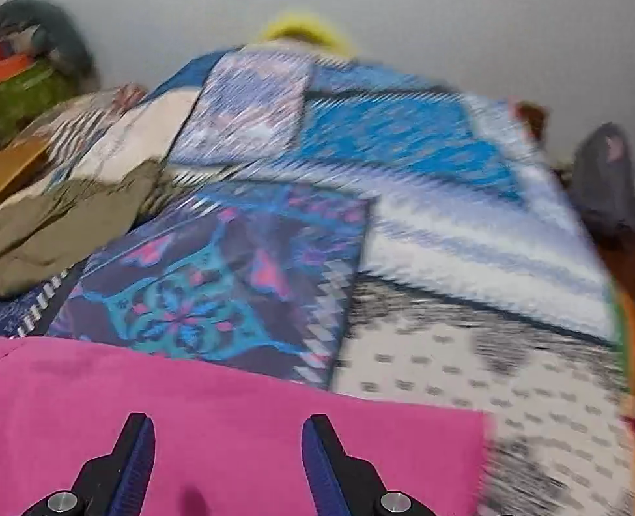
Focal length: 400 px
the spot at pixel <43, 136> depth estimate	82.9 centimeters.
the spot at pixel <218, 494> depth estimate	13.5 centimeters.
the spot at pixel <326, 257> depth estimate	28.7 centimeters.
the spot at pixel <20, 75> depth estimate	116.2 centimeters.
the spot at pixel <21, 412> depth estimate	13.2 centimeters.
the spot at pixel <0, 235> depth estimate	36.6 centimeters.
